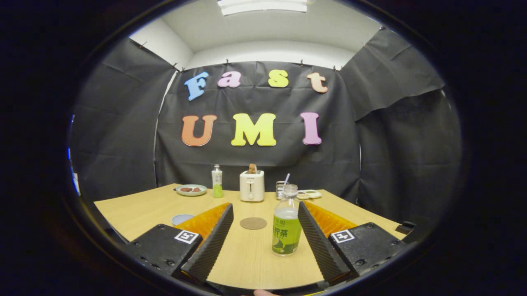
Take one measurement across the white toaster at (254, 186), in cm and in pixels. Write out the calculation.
True size ≈ 12.5 cm
Opposite edges: (239, 186), (264, 186)
Apparent size = 264 - 239 = 25 px
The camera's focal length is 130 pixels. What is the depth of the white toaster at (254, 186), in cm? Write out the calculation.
Distance = focal length · true size / apparent size = 130 · 12.5 / 25 = 65.0 cm
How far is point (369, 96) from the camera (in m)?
0.668
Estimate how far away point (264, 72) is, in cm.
103.9
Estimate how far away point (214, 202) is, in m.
0.587
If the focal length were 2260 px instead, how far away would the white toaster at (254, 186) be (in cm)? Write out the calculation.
Distance = focal length · true size / apparent size = 2260 · 12.5 / 25 = 1130.0 cm
